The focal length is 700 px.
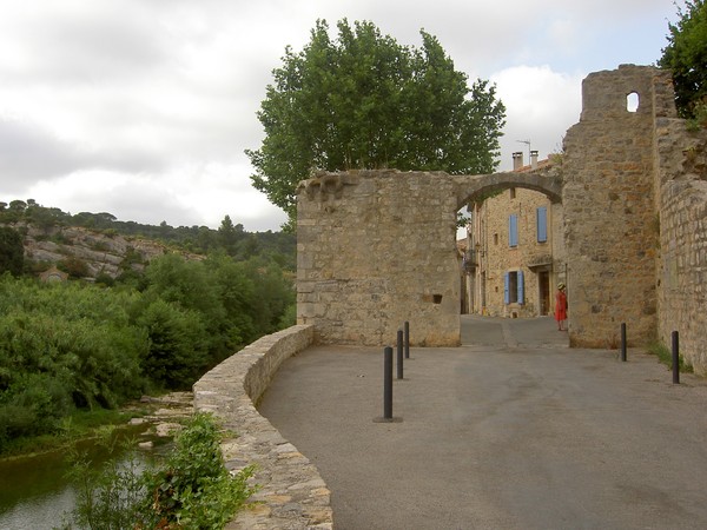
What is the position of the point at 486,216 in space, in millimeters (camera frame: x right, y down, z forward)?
(6571, -2424, 34719)

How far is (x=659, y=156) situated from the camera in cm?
1309

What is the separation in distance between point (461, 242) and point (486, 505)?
4624cm

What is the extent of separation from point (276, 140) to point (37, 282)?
18.4 m

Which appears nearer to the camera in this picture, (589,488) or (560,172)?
(589,488)

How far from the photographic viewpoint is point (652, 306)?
1376 centimetres

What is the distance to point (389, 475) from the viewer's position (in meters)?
5.25

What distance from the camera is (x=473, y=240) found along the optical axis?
3953 centimetres

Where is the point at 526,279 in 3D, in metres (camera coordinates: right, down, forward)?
(7.44, 0.64, 30.20)

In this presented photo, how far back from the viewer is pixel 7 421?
1606 cm

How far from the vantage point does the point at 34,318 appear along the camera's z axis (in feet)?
68.5

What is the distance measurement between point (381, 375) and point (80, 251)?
57438mm

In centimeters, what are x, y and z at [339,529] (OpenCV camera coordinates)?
(-8, 157, 414)

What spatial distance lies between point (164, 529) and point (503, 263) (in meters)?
29.6

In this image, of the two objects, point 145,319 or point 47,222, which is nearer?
point 145,319

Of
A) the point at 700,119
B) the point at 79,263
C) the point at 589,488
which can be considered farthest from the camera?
the point at 79,263

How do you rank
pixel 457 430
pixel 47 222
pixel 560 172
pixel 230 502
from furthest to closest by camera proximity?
pixel 47 222 > pixel 560 172 > pixel 457 430 > pixel 230 502

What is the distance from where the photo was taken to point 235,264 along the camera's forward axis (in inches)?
1304

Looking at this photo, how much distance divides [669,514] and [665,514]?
3cm

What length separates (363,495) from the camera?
15.7 feet

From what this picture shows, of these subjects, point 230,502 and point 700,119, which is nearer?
point 230,502

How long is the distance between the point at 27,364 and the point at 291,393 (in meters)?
13.2

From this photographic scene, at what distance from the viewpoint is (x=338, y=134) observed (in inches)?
883
